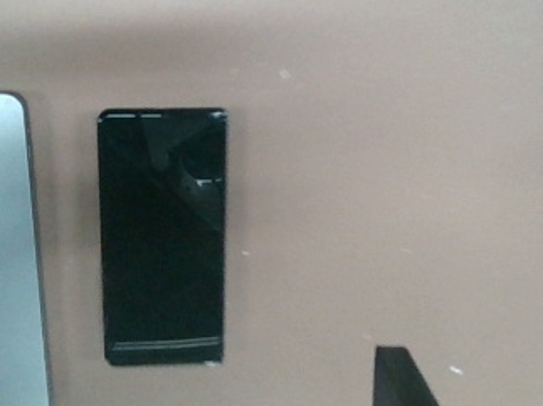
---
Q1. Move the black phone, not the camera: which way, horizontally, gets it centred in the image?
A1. right

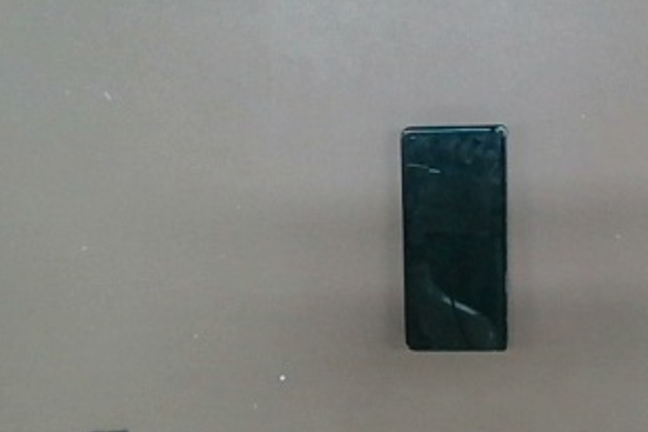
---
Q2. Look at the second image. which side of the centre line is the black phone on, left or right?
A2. right

